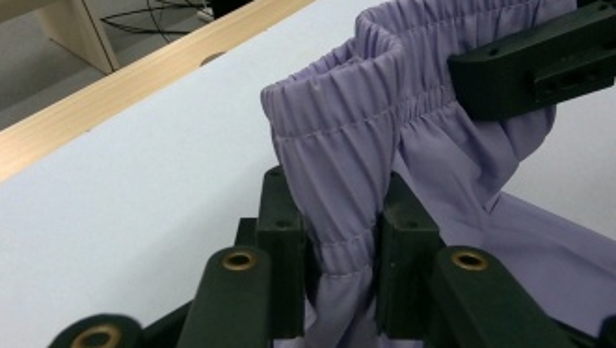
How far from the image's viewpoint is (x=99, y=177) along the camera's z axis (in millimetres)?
282

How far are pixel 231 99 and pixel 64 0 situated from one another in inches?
58.97

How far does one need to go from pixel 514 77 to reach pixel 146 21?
6.816 feet

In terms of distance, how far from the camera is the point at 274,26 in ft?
1.387

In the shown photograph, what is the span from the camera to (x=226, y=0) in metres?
1.437

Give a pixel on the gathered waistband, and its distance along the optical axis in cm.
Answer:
(348, 121), 7.5 cm

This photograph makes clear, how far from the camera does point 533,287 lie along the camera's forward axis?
20.9 cm

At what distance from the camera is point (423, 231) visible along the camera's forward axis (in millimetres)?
76

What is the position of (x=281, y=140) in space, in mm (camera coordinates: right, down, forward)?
(-5, -6, 78)

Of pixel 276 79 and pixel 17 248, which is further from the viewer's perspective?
pixel 276 79

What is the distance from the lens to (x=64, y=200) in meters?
0.269

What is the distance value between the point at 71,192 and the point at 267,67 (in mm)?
193

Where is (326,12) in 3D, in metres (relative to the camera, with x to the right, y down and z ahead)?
(0.020, -0.178, 0.441)

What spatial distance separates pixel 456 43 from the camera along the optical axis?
12.0 centimetres

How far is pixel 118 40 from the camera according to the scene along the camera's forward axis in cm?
178.3

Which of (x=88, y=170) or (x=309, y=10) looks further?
(x=309, y=10)

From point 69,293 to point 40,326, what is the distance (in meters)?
0.021

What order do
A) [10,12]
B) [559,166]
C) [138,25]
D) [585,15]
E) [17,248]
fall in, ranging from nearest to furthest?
1. [585,15]
2. [17,248]
3. [559,166]
4. [10,12]
5. [138,25]
